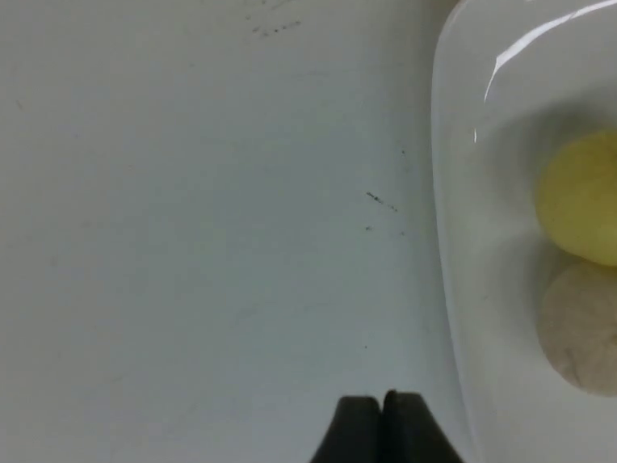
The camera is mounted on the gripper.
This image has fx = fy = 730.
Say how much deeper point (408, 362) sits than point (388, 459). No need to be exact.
21 cm more distance.
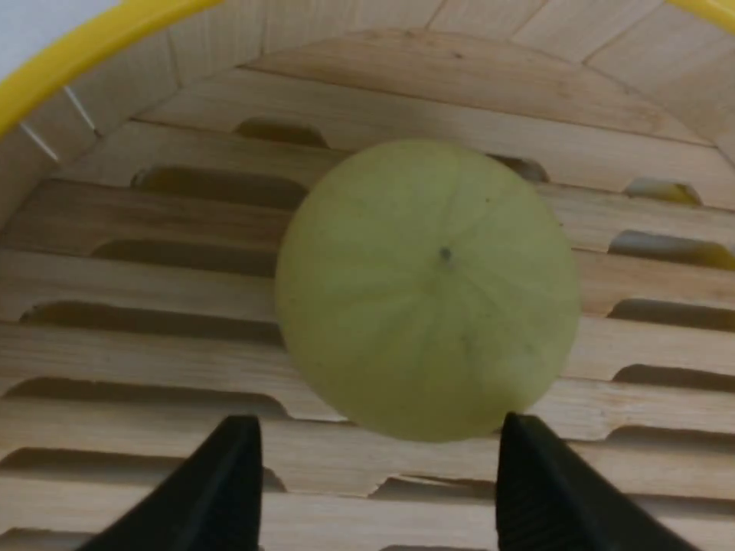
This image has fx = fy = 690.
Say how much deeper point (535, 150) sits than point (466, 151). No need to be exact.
3 cm more distance.
